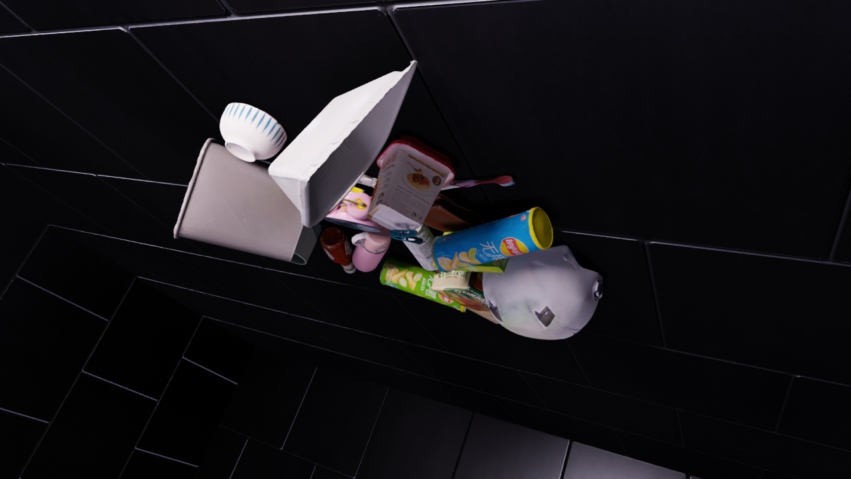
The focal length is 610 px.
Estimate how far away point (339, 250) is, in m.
1.460
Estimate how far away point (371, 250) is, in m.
1.325
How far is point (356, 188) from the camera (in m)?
1.148
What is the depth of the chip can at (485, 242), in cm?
105.9
